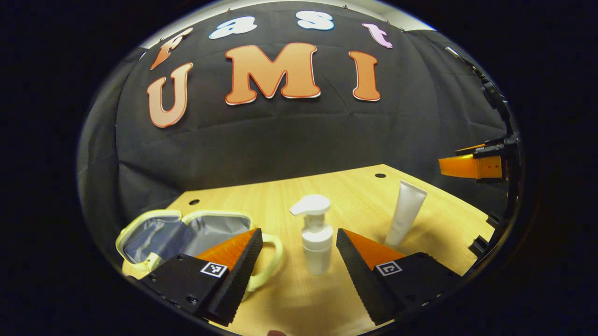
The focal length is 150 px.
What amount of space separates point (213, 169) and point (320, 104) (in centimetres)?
53.4

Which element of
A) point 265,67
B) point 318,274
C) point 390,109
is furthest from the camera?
point 390,109

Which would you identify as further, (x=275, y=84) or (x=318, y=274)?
(x=275, y=84)

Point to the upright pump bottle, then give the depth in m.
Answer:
[316, 235], 0.136 m

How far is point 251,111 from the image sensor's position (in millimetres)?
486

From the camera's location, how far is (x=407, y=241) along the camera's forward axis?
21.8 centimetres

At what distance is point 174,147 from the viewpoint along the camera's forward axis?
0.50 metres

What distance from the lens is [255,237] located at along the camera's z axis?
121 mm

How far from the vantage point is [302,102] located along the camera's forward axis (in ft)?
1.62

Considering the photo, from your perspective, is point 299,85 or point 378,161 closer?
point 299,85

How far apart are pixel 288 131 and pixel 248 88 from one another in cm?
24.3

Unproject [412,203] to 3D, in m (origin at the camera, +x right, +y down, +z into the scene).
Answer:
(0.156, 0.051, 0.155)

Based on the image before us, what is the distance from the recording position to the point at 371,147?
60.7cm

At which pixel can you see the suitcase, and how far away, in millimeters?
(187, 233), 281 millimeters

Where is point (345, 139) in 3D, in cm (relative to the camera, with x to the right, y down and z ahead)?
(19.3, -14.5, 57.8)

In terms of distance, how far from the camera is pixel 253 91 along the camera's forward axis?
44.8 centimetres

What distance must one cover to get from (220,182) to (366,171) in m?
0.66

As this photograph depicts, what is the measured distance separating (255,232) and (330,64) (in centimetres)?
63.9

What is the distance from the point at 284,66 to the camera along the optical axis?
0.41 m
